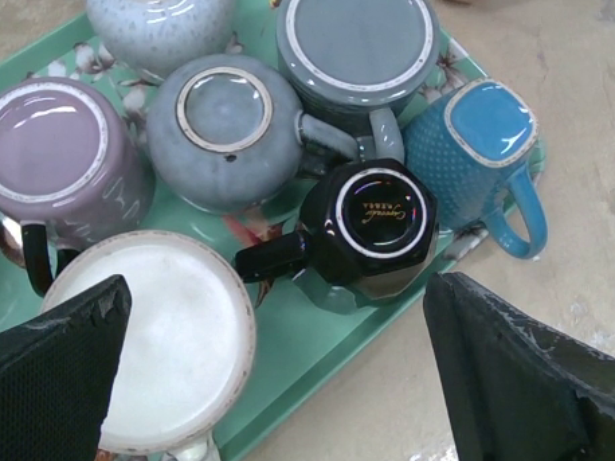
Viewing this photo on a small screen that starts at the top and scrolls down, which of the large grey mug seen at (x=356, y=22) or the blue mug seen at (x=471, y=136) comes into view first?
the large grey mug
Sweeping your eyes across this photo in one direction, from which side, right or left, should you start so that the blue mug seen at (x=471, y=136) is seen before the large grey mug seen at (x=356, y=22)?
right
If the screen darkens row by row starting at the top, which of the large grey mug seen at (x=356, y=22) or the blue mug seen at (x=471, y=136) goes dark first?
the large grey mug
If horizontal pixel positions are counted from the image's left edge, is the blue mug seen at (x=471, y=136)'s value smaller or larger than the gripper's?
larger
